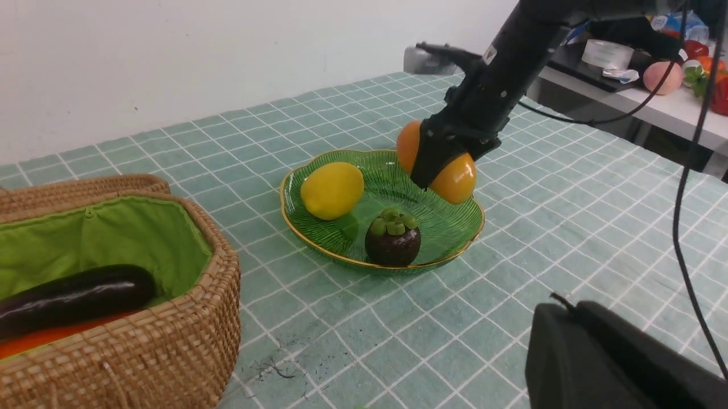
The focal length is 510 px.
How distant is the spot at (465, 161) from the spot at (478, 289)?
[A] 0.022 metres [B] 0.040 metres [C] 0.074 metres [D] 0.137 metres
D

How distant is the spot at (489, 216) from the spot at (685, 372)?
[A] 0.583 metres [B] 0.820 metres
A

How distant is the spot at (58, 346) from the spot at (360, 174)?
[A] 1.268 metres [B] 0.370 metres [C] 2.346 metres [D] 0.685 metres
B

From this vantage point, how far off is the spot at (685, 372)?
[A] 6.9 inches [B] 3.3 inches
B

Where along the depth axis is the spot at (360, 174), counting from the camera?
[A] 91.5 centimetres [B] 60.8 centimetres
B

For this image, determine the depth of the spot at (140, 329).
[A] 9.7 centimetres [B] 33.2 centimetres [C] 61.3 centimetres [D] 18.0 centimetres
B

